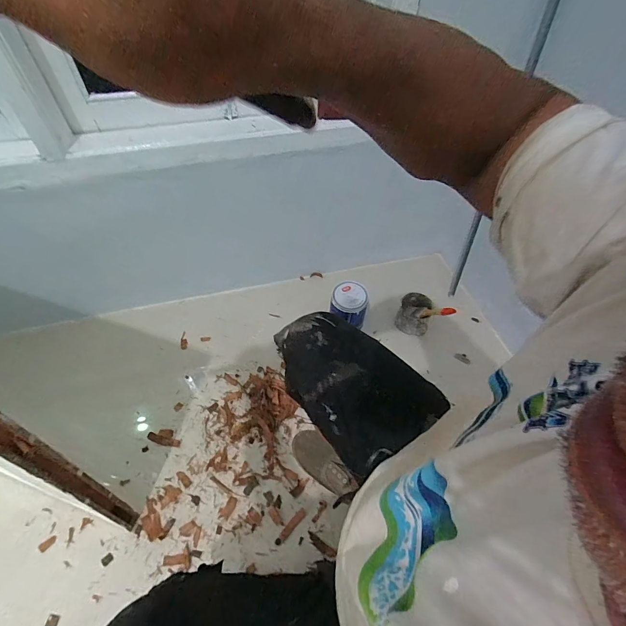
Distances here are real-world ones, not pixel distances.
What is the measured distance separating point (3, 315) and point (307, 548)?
1.012 m

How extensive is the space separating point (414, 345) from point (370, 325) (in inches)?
5.69

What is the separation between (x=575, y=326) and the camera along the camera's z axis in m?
0.216

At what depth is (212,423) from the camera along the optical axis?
2.889 ft

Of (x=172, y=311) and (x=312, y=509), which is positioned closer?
(x=312, y=509)

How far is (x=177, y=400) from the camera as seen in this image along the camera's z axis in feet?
2.986

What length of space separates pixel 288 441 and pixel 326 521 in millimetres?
196

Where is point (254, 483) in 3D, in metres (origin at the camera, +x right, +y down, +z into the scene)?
(-0.137, 0.400, 0.797)

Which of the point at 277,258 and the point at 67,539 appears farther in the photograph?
the point at 277,258

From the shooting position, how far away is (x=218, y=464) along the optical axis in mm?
814

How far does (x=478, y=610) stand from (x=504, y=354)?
0.979 m

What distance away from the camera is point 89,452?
794mm

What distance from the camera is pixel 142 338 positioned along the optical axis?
1.019m

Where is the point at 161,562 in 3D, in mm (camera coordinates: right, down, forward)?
(-315, 517, 705)

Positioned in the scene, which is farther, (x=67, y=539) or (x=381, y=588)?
(x=67, y=539)

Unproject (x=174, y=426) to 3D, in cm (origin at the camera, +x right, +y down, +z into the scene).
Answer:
(-35.7, 29.2, 87.4)

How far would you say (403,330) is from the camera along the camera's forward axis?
1.055 meters

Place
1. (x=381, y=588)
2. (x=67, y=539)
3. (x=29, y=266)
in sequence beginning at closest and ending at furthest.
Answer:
(x=381, y=588), (x=67, y=539), (x=29, y=266)

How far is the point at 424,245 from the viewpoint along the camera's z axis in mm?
1255

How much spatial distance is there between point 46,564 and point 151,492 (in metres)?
0.224

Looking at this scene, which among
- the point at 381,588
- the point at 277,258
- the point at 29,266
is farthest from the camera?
the point at 277,258

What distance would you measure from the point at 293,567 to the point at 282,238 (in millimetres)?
881

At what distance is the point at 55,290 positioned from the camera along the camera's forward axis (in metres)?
0.973
